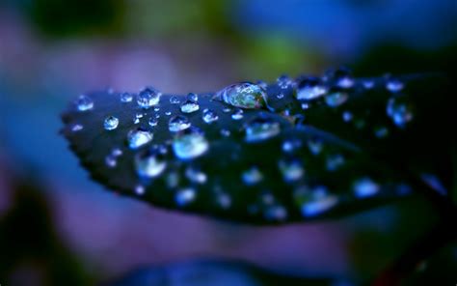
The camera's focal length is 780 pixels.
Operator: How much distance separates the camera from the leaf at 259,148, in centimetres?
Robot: 8cm.
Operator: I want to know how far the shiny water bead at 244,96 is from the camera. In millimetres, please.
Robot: 90mm.
